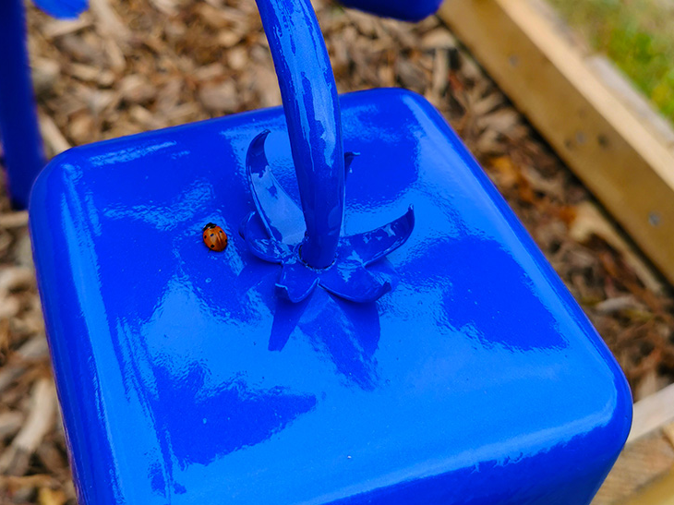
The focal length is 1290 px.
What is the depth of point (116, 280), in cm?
35.1
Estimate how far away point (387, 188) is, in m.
0.382
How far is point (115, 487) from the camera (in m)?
0.321
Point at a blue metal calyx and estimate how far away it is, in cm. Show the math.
Position in the image: (289, 233)
Edges: (251, 198), (389, 290)
Size in pixels = sqrt((389 - 251)^2 + (290 - 198)^2) = 166 px
True size: about 4.6 cm
Distance = focal length * true size / size in pixels = 1290 * 4.6 / 166 = 35.7 cm
